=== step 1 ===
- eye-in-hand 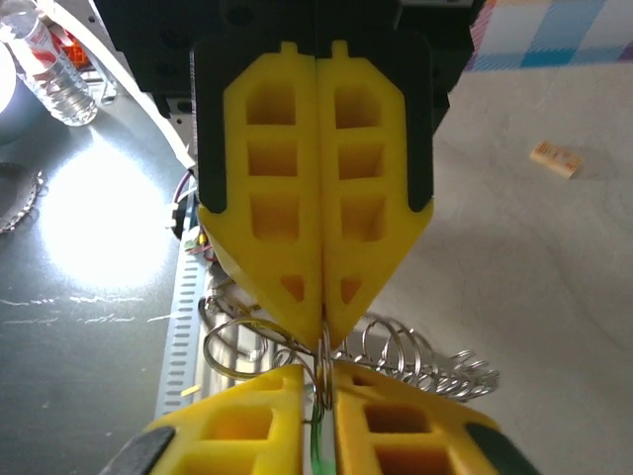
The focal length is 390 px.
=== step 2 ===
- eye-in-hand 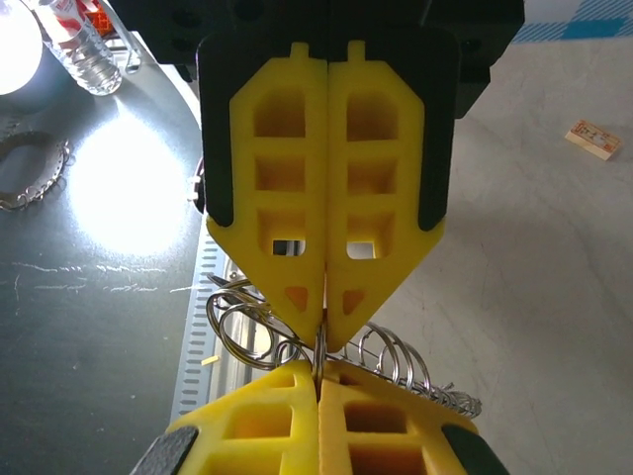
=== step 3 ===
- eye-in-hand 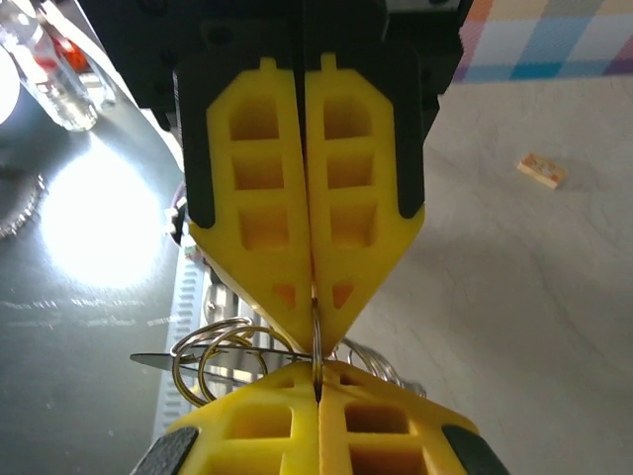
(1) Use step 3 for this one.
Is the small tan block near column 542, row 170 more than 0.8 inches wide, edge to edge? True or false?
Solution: true
